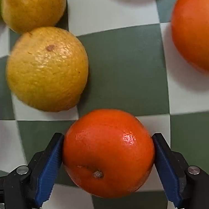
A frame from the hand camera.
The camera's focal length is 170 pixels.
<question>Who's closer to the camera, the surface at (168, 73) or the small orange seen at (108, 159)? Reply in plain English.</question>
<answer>Looking at the surface at (168, 73) and the small orange seen at (108, 159), what sits nearer the lens is the small orange seen at (108, 159).</answer>
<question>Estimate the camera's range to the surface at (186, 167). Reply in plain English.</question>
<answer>The camera sees the surface at (186, 167) at a depth of 0.075 meters.</answer>
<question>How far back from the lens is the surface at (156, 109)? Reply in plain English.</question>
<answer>Seen from the camera, the surface at (156, 109) lies at a depth of 0.133 meters.</answer>
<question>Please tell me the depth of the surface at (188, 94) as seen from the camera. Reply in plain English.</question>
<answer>The distance between the camera and the surface at (188, 94) comes out to 0.124 meters.</answer>
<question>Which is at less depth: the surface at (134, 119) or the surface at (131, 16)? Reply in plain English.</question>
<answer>Of the surface at (134, 119) and the surface at (131, 16), nearest the camera position is the surface at (134, 119).</answer>
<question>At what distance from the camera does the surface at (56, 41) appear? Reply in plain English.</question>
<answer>The surface at (56, 41) sits 0.105 meters from the camera.</answer>
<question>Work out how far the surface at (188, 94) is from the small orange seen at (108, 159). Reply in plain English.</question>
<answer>The estimated distance from the small orange seen at (108, 159) to the surface at (188, 94) is 0.083 meters.</answer>
